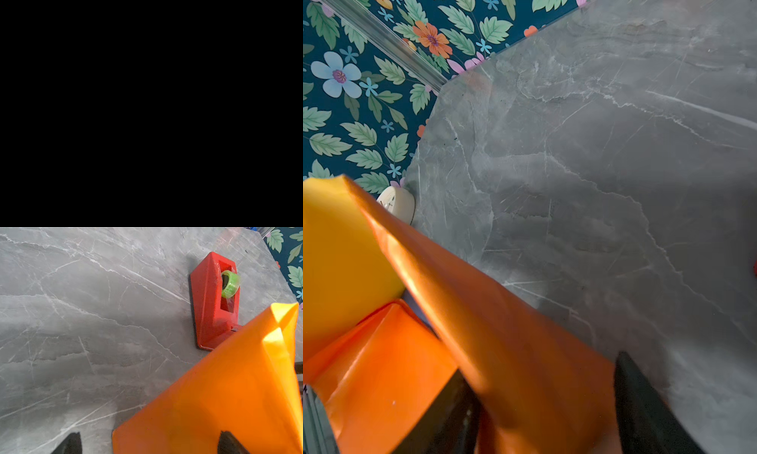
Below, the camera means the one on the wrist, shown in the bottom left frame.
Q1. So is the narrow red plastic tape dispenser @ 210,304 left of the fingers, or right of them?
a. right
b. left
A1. a

